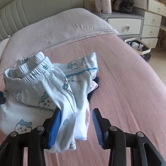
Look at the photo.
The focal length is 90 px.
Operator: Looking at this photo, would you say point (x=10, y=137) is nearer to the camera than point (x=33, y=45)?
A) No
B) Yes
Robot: B
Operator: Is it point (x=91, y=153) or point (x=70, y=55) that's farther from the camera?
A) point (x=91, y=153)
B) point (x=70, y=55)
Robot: B
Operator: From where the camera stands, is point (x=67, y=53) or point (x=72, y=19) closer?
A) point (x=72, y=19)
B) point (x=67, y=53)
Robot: B
